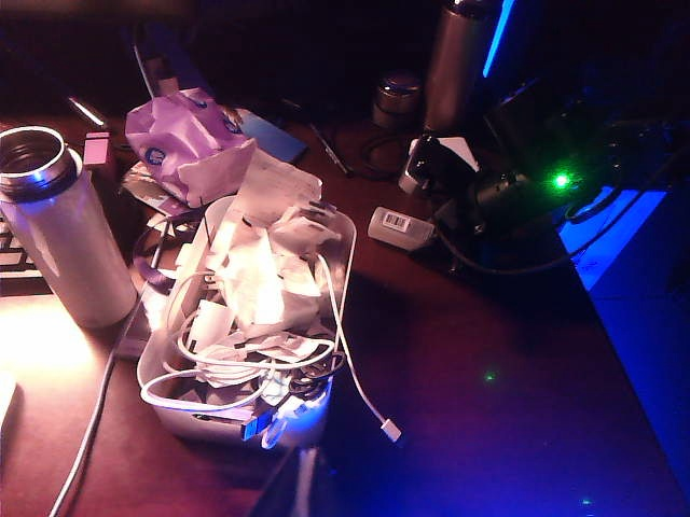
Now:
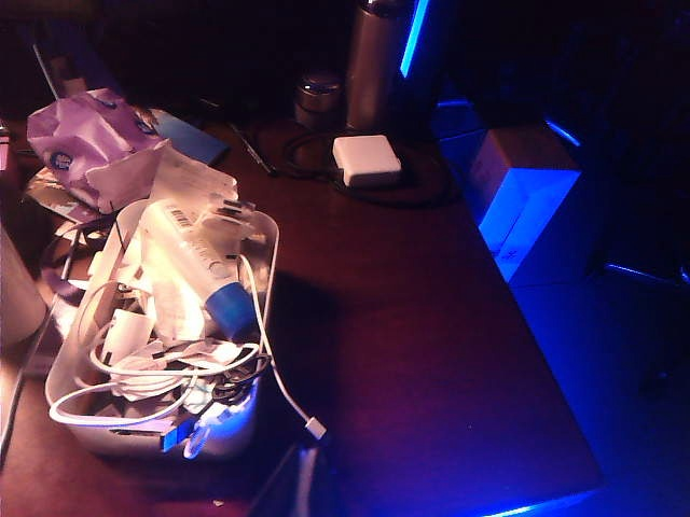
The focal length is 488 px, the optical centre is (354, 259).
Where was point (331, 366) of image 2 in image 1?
[402, 369]
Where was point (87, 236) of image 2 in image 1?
[176, 228]
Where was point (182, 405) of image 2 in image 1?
[260, 396]
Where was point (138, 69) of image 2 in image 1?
[226, 70]
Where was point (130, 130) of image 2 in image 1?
[219, 129]
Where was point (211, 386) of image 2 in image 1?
[288, 379]
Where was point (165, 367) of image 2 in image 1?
[245, 358]
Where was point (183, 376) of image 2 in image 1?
[261, 368]
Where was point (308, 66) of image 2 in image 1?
[389, 67]
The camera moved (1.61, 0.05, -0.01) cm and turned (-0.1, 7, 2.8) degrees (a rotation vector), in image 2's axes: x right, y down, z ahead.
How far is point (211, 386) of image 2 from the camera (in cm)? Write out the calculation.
Same point in image 1: (288, 379)
Lens distortion: small
With the camera's turn undone = (288, 379) rotated by (0.1, -7, -2.8) degrees = (232, 386)
Disparity in x = 232 - 211 = 21 px
Pixels from centre = 232 - 354 = -122 px
Depth = (focal length × move right - pixels from centre × move ahead) / disparity = (488 × 1.61 - (-122) × (-0.01)) / 21 = (785.68 - 1.22) / 21 = 784.46 / 21 = 37.4 cm
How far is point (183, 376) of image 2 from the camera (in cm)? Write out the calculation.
Same point in image 1: (261, 368)
Lens distortion: small
With the camera's turn undone = (261, 368) rotated by (0.1, -7, -2.8) degrees = (203, 376)
Disparity in x = 203 - 183 = 20 px
Pixels from centre = 203 - 354 = -151 px
Depth = (focal length × move right - pixels from centre × move ahead) / disparity = (488 × 1.61 - (-151) × (-0.01)) / 20 = (785.68 - 1.51) / 20 = 784.17 / 20 = 39.2 cm
